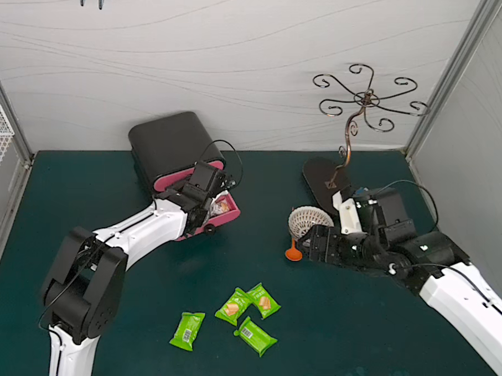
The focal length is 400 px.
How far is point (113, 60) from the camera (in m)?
1.044
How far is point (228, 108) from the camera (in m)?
1.163
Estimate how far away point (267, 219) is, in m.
1.016
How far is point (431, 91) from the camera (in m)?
1.123
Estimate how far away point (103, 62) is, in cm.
105.2
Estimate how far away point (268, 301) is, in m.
0.920
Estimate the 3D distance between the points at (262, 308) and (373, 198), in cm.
42.4
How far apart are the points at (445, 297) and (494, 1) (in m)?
0.761
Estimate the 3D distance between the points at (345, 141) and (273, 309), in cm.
45.0
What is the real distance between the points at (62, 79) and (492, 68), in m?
1.061
